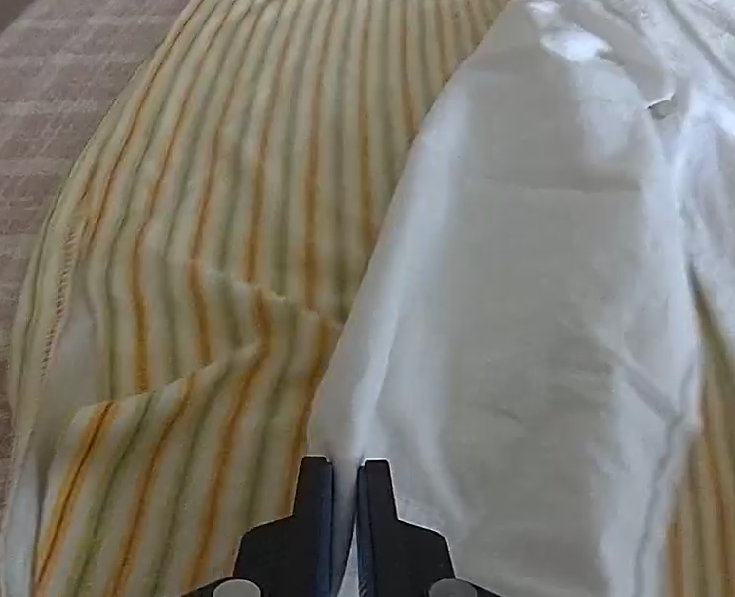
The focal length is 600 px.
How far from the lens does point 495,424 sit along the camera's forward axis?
122mm

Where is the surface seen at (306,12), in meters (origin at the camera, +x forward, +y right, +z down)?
(0.228, -0.024, -0.120)

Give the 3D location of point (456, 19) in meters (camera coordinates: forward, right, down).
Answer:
(0.237, 0.040, -0.121)

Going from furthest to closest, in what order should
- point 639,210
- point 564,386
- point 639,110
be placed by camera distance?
point 639,110
point 639,210
point 564,386

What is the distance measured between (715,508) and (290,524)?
0.102 metres

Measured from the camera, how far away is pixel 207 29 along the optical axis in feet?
0.692

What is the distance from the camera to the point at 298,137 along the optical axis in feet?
0.597

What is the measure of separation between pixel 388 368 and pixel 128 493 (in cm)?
6.1

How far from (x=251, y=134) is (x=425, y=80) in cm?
6.9

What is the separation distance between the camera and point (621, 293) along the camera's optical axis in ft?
0.452

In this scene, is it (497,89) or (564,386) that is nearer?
(564,386)

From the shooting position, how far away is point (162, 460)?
11.6cm

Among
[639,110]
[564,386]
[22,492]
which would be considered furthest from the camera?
[639,110]

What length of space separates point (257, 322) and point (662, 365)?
0.323ft

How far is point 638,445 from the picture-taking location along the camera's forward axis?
120 mm

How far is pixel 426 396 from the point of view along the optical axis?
126mm

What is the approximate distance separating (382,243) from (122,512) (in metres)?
0.086

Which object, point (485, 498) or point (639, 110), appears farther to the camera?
point (639, 110)

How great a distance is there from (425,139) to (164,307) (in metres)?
0.086

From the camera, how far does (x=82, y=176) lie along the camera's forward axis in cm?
15.6

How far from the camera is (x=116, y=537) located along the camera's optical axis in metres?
0.105

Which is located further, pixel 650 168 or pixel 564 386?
pixel 650 168

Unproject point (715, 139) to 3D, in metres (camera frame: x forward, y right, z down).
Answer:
(0.208, 0.142, -0.066)
